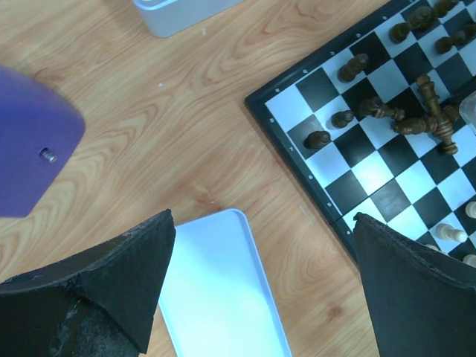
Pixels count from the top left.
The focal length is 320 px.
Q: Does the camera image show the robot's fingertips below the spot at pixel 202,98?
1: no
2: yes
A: 2
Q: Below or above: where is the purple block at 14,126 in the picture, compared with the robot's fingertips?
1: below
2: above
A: 2
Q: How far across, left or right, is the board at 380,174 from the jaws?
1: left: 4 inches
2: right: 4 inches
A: 2
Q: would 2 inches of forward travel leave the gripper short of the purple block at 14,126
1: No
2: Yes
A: 2
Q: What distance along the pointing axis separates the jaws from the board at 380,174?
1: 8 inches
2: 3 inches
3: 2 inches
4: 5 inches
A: 4
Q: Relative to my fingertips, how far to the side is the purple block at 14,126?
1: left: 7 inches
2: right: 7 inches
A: 1
